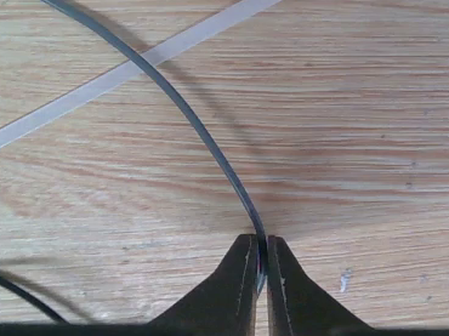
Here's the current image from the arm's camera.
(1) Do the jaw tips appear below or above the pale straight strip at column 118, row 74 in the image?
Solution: below
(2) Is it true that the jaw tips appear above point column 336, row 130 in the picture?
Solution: no
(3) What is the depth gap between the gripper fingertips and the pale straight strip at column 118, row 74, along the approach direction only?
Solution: 30mm
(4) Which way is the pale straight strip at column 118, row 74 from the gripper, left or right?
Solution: left
